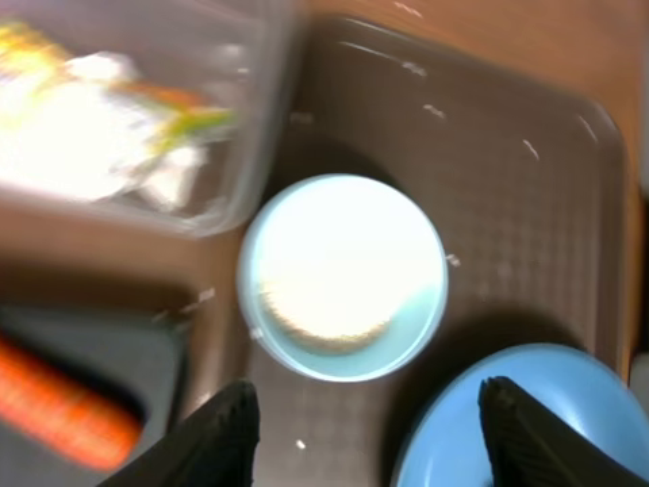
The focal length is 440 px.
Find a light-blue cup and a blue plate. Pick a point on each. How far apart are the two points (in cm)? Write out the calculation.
Light-blue cup: pixel (338, 190), depth ~ 26.4 cm
Blue plate: pixel (573, 384), depth ~ 33.0 cm
Offset in the image plane ~ 22.1 cm
Depth offset = 33.0 - 26.4 = 6.6 cm
Straight-line distance = sqrt(offset in the image plane**2 + depth offset**2) = sqrt(22.1**2 + 6.6**2) = 23.1 cm
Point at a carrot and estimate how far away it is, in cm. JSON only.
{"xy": [20, 390], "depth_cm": 22.0}
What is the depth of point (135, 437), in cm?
23.5
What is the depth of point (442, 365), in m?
0.316
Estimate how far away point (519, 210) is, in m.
0.355
